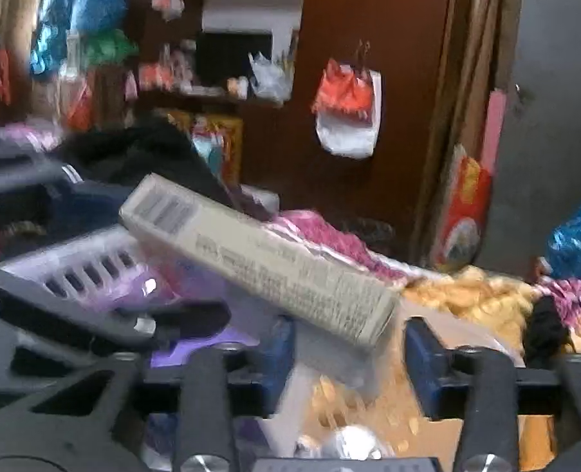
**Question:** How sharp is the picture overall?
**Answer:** Quite blurry

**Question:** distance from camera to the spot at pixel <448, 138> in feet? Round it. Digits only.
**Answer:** 8

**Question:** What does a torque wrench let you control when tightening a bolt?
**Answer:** How much turning force is applied

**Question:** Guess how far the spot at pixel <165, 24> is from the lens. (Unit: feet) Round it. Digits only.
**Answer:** 10

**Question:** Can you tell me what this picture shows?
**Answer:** A blurry close-up of a pale rectangular box tilted near dark gripper parts, in a cluttered room with fabrics, bins and hanging bags.

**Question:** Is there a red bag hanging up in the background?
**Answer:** Yes, a red bag is hanging against the dark brown surface at the back.

